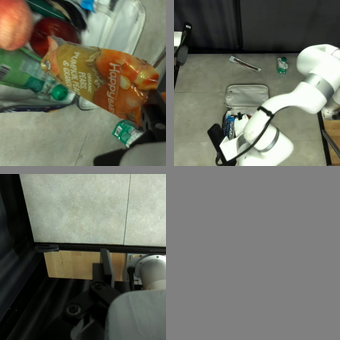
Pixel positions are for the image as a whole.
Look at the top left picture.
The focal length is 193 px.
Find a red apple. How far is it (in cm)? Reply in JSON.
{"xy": [53, 29], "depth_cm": 29.9}
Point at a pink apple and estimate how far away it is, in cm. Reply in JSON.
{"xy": [8, 24], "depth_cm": 23.7}
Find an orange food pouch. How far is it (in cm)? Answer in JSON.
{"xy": [98, 78], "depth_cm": 17.7}
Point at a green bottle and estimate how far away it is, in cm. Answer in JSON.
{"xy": [14, 70], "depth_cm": 31.7}
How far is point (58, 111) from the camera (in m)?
0.468
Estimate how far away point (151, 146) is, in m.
0.081
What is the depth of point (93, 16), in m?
0.339
